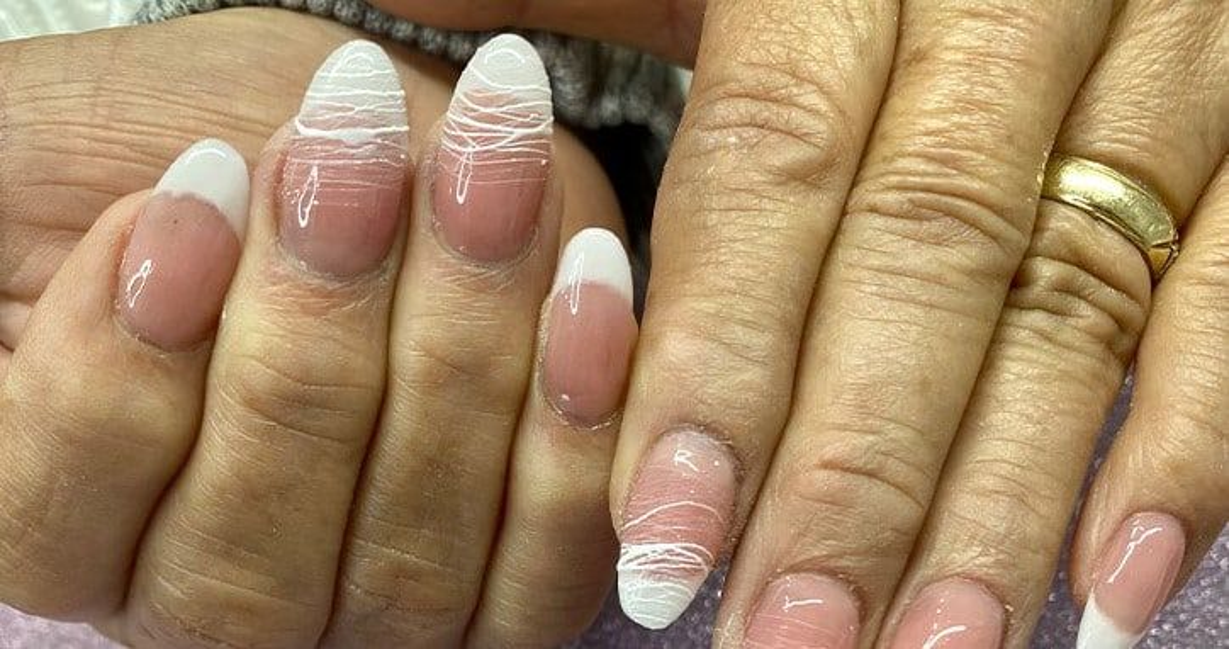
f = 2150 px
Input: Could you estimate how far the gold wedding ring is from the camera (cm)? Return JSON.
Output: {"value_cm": 26.3}
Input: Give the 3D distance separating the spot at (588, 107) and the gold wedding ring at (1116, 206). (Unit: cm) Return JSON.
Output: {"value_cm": 9.4}
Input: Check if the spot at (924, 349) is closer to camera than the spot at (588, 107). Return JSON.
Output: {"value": true}
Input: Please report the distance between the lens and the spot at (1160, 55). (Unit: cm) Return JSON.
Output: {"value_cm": 27.0}
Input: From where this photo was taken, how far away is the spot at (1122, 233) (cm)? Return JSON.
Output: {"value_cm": 26.3}
